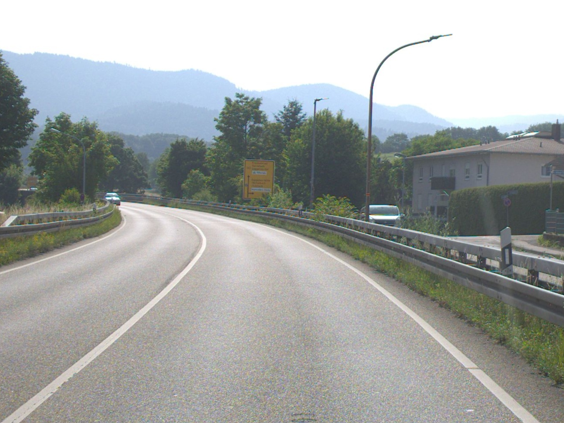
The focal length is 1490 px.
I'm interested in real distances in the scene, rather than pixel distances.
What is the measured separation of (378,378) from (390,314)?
7.15 metres

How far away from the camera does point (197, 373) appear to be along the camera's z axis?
43.3 feet

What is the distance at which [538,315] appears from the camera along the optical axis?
16.1 metres

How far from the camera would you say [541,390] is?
12.2m

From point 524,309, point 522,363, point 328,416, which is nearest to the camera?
point 328,416

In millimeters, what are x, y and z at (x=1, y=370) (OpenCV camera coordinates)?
(-2511, 1417, 13470)

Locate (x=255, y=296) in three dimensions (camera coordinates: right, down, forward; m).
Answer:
(-0.42, 1.33, 23.50)

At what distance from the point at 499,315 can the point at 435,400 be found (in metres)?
6.79

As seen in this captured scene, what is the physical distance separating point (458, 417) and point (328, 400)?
1257 millimetres

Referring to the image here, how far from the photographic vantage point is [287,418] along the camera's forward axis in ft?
34.6

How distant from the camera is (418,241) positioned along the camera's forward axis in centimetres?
3053

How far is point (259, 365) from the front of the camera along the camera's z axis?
14049 millimetres

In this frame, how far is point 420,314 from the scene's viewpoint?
2007 cm

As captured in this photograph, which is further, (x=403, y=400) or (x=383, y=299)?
(x=383, y=299)

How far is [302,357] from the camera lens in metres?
14.6

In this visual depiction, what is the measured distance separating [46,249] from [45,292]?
14.9m

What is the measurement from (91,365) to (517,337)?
4632 millimetres

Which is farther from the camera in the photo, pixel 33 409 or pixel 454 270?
pixel 454 270

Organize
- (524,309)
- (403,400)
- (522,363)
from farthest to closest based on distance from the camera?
(524,309)
(522,363)
(403,400)

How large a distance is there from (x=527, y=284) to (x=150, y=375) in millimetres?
5173

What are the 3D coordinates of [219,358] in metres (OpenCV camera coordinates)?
(-0.61, 1.41, 14.53)

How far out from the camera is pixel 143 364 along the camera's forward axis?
1398 cm

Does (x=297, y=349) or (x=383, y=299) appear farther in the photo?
(x=383, y=299)
